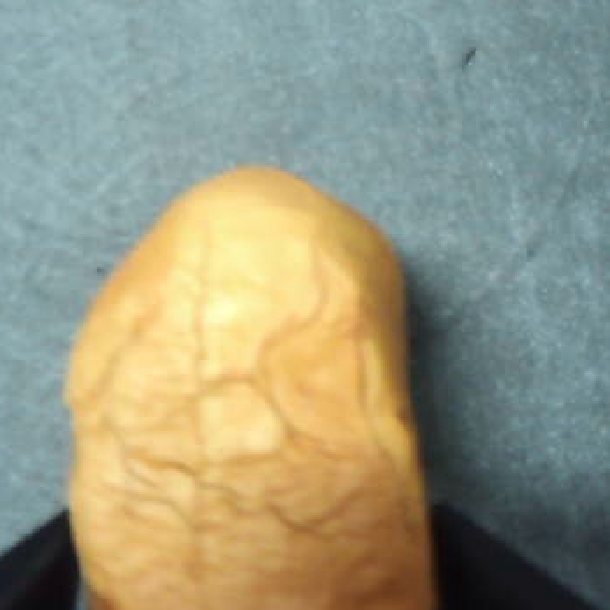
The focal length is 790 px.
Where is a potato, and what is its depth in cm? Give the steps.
Pixel: (246, 486)
Edge pixels: (69, 492), (419, 455)
Apparent size = sqrt((419 - 69)^2 + (492 - 455)^2) = 352 px
Real size: about 4.4 cm
Depth = focal length * real size / apparent size = 790 * 4.4 / 352 = 9.9 cm
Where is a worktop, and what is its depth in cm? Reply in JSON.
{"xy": [591, 188], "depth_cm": 14.8}
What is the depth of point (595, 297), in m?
0.145
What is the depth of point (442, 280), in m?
0.147
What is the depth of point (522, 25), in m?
0.152
